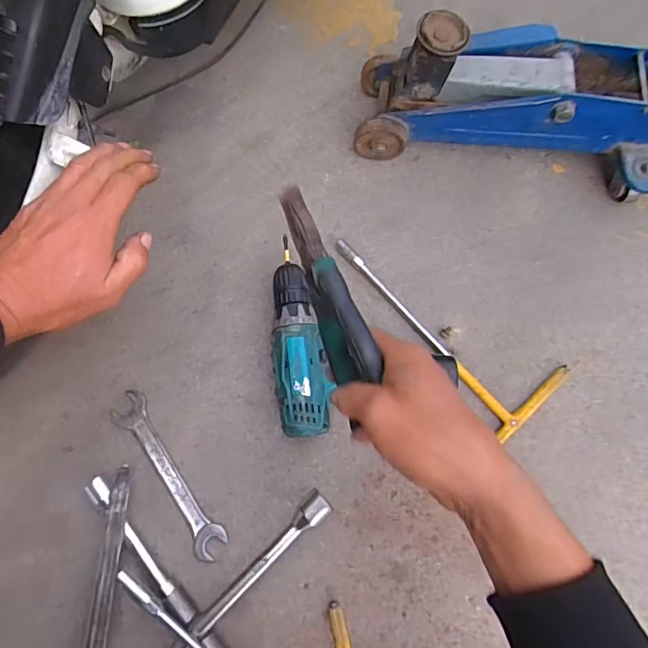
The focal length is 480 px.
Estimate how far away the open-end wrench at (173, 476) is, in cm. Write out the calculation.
Edge pixels: (127, 390), (219, 543)
True size across the line of sight ≈ 19.2 cm
Size in pixels = sqrt((219 - 127)^2 + (543 - 390)^2) = 179 px
Distance from the camera = focal length * true size / size in pixels = 480 * 19.2 / 179 = 51.5 cm
